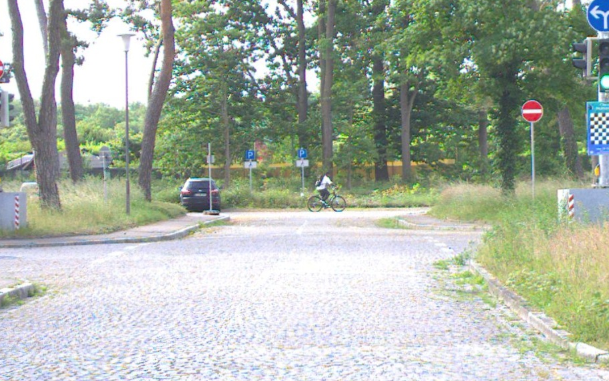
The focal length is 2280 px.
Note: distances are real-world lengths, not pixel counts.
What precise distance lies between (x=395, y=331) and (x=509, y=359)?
119 inches

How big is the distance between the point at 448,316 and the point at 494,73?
45.0m

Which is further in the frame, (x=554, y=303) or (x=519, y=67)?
(x=519, y=67)

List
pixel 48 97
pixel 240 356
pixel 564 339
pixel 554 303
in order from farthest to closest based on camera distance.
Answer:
pixel 48 97 → pixel 554 303 → pixel 564 339 → pixel 240 356

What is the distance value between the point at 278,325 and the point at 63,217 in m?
36.0

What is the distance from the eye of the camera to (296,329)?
70.6 ft

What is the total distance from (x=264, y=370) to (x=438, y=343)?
3179 mm

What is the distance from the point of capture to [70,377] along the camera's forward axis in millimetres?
16853

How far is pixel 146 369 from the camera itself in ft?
56.5

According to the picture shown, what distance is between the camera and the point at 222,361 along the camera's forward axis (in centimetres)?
1772

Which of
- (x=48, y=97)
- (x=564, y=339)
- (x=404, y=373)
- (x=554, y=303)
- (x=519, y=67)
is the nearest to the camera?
(x=404, y=373)

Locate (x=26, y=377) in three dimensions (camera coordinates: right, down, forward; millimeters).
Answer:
(-2069, 1376, 17012)

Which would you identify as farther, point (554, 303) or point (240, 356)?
point (554, 303)

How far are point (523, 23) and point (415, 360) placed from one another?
48.2 m

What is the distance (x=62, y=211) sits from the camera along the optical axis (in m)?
59.9

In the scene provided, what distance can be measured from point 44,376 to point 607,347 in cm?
509

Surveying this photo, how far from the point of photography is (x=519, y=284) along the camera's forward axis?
2913 centimetres

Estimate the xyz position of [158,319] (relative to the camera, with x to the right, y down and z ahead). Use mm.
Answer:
(-1473, 1299, 23180)

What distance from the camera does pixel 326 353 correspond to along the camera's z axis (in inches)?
725

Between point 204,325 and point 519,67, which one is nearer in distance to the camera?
point 204,325

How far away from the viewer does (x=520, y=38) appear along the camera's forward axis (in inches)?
2524

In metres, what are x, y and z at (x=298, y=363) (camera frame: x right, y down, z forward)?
(-0.04, 1.31, 17.43)

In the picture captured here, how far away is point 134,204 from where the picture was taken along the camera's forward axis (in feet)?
212
